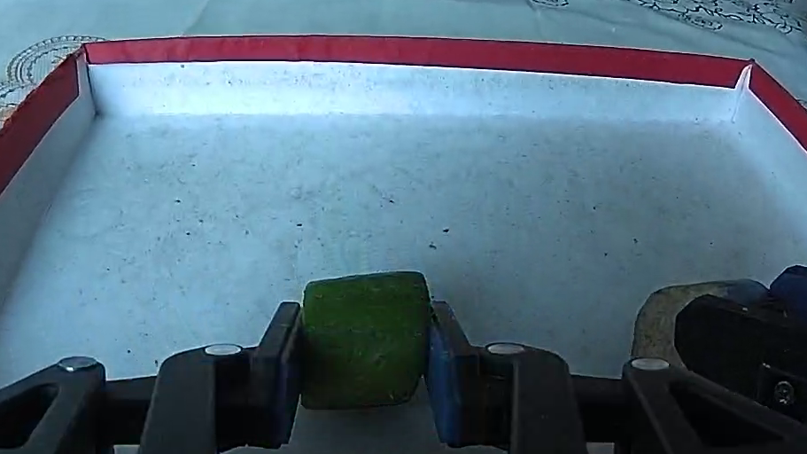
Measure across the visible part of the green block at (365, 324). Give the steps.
Actual span ~ 2.9 cm
Endpoints: (365, 275), (365, 406)
Apparent span = 406 - 275 = 131 px
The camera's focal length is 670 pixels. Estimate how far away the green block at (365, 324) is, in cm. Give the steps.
Depth = focal length * actual span / apparent span = 670 * 2.9 / 131 = 14.8 cm
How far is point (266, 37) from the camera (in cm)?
27.2
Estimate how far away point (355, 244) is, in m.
0.219
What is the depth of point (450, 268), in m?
0.212
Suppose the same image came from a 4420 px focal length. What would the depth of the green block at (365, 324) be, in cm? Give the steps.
Depth = focal length * actual span / apparent span = 4420 * 2.9 / 131 = 97.8 cm
